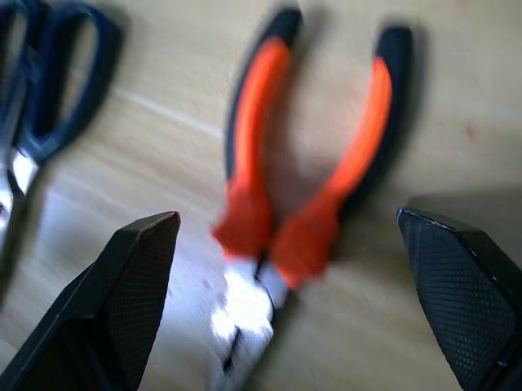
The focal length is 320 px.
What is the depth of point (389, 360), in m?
0.11
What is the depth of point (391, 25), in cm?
11.0
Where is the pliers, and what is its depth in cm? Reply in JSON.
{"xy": [271, 264], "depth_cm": 11.5}
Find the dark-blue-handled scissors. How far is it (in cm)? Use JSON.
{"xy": [31, 136], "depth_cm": 15.8}
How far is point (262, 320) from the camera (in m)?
0.12
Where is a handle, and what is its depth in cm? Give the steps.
Location: (243, 234)
Opposite edges: (238, 254), (272, 21)
Apparent span = sqrt((272 - 238)^2 + (254 - 21)^2) = 235 px
Physical span ≈ 8.8 cm
Distance from the camera = focal length * physical span / apparent span = 320 * 8.8 / 235 = 12.0 cm
